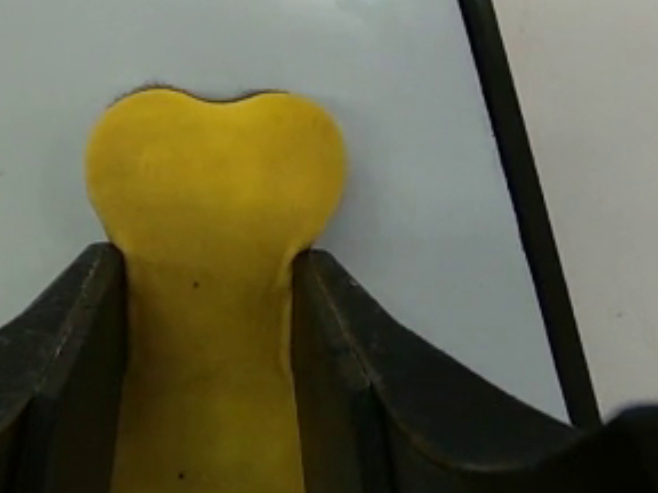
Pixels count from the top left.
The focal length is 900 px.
1. Checking: how far is the spot at pixel (373,117) from my camera right now?
A) 11 cm
B) 15 cm
B
2. What depth would a depth sensor at the camera report for the spot at pixel (126,106)?
A) 22 cm
B) 36 cm
C) 8 cm
D) 14 cm
D
3. distance from camera to the spot at pixel (423,213)?
A) 16 cm
B) 11 cm
A
4. Depth-wise, which is further back, the spot at pixel (291,65) or the spot at pixel (622,300)?
A) the spot at pixel (291,65)
B) the spot at pixel (622,300)
B
5. The spot at pixel (620,172) is how far from the camera?
A) 18 cm
B) 43 cm
C) 28 cm
C
6. So how far away from us is the spot at pixel (636,83) in this picture?
A) 11 cm
B) 28 cm
C) 18 cm
D) 45 cm
B
7. What's the straight distance from the spot at pixel (620,172) over to the spot at pixel (373,117)?
A) 14 cm
B) 7 cm
C) 31 cm
A
